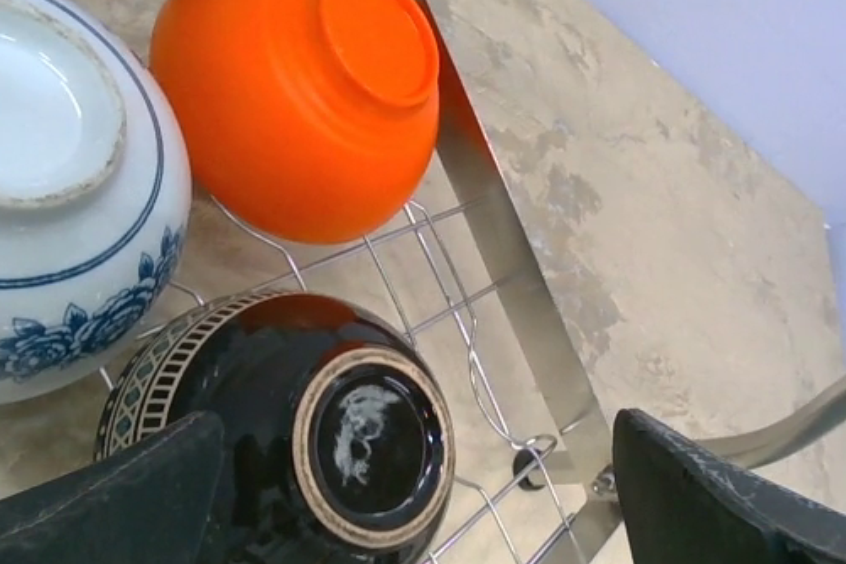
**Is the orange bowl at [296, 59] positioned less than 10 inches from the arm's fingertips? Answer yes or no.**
Yes.

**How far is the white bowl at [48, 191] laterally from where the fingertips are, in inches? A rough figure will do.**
3 inches to the left.

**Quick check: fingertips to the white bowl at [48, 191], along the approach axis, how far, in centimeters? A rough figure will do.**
Approx. 3 centimeters.

